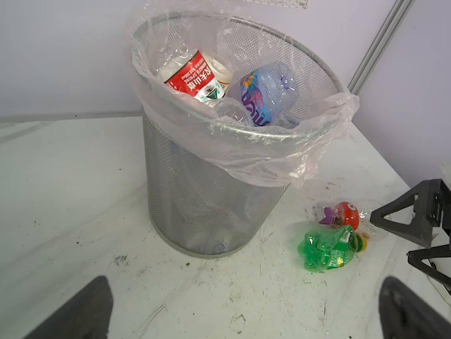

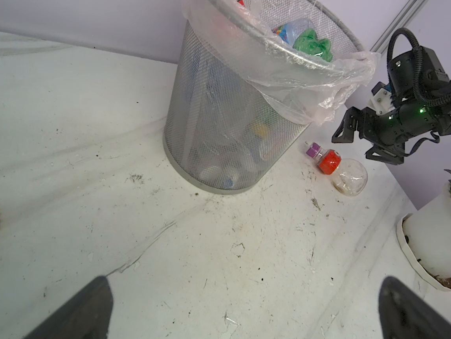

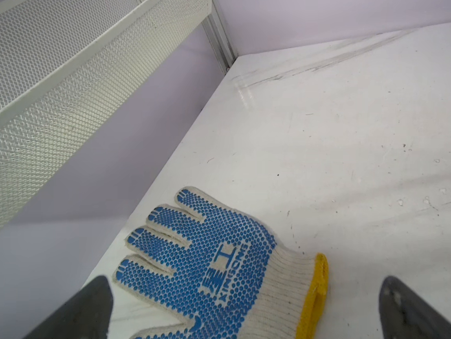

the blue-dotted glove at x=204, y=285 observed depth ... 9.7 inches
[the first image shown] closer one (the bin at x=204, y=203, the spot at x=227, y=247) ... the bin at x=204, y=203
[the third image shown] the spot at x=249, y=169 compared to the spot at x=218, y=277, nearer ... the spot at x=218, y=277
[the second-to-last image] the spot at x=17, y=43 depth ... 19.8 inches
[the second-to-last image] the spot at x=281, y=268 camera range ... 17.5 inches
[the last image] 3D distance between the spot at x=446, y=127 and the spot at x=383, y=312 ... 8.9 inches
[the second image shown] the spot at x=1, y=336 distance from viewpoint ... 11.6 inches
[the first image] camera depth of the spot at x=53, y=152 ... 20.4 inches
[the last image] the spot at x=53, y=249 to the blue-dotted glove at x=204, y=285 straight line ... 7.6 inches
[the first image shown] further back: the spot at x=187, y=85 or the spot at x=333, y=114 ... the spot at x=187, y=85
